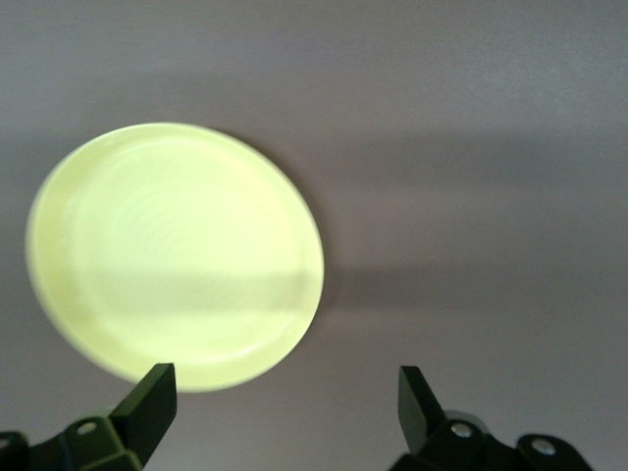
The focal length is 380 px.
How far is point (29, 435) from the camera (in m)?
0.301
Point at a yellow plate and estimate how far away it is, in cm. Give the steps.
Pixel: (173, 244)
Endpoints: (28, 225), (322, 285)
Span in the image = √((322 - 28)² + (285 - 225)²) = 300 px
Actual span ≈ 18.7 cm
Depth = focal length × actual span / span in the image = 380 × 18.7 / 300 = 23.7 cm
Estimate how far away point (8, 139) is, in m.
0.232
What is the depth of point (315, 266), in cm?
25.1
